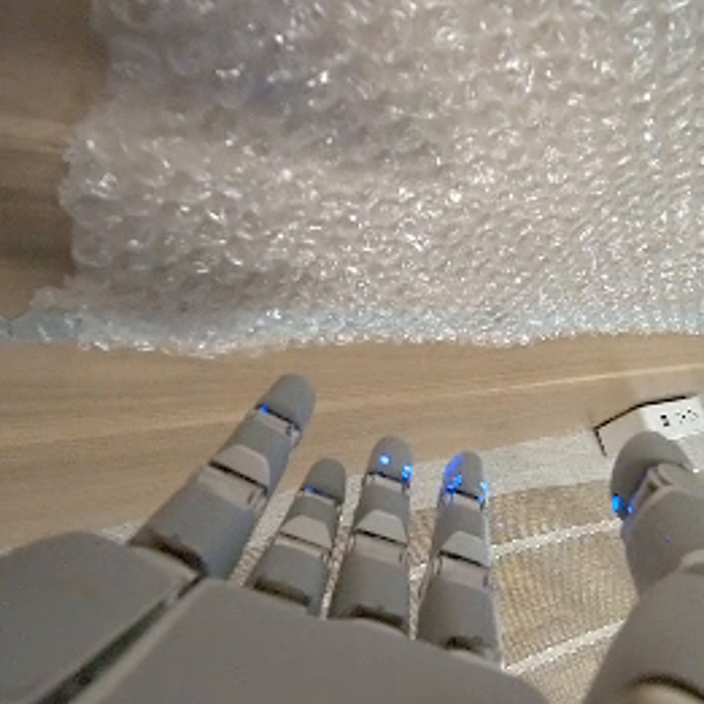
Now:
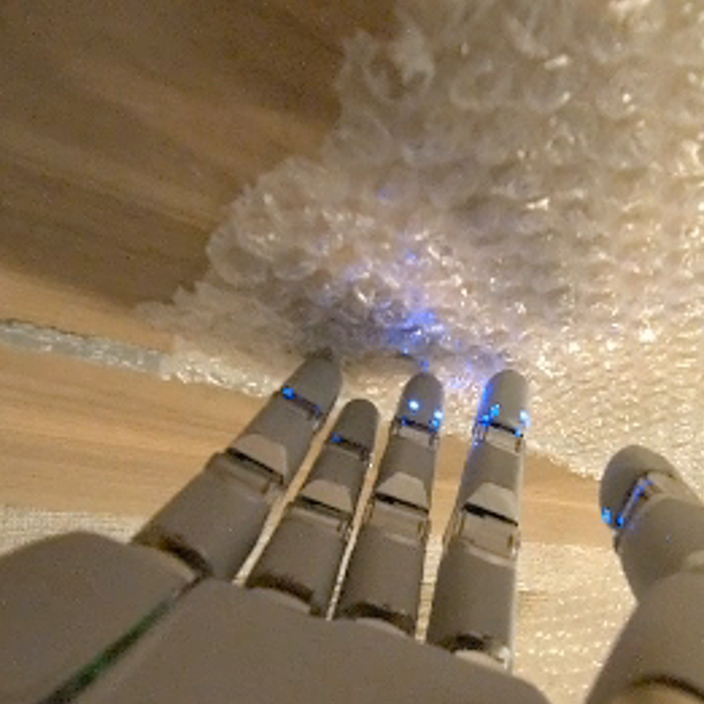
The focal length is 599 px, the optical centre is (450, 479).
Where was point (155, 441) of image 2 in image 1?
[29, 430]
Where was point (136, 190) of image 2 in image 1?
out of view
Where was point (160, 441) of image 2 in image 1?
[35, 428]
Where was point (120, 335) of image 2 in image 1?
out of view
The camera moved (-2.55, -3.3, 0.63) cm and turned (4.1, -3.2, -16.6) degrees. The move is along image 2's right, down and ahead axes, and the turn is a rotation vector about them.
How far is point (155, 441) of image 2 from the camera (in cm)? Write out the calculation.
Match in image 1: (29, 430)
Lens distortion: small
Corrected for the turn = (29, 430) rotated by (-4.1, 3.2, 16.6) degrees = (104, 365)
Disparity in y = 365 - 441 = -76 px
Pixels from centre = 365 - 479 = -114 px
Depth = (focal length · move down - pixels from centre · move ahead) / disparity = (599 · (-3.3) - (-114) · 0.63) / (-76) = (-1976.7 - (-71.82)) / (-76) = -1904.88 / (-76) = 25.1 cm
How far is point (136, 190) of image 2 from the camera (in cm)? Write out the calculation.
Match in image 1: out of view, so can't triangulate
Depth ≈ 11.2 cm
